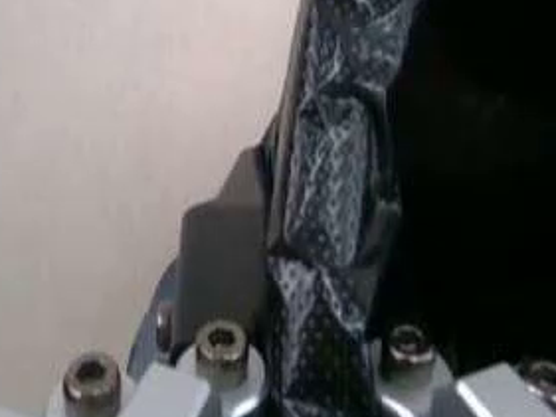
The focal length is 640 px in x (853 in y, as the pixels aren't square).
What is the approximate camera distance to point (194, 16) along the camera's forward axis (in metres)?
0.358

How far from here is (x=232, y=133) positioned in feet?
1.254

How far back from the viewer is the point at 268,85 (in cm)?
37.5

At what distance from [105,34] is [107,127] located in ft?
0.137

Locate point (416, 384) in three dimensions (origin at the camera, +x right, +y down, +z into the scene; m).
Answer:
(0.020, 0.019, 0.096)

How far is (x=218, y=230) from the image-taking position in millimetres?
117

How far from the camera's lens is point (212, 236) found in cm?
11.7

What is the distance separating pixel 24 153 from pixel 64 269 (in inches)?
2.43

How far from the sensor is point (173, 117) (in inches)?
14.73

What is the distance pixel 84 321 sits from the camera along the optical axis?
1.342 ft

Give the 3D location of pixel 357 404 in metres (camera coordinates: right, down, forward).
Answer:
(0.011, 0.021, 0.094)

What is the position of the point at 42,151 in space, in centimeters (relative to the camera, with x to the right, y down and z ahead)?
(-14.1, -2.6, 37.1)

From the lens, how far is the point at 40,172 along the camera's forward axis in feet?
1.231

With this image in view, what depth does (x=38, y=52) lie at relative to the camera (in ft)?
1.160
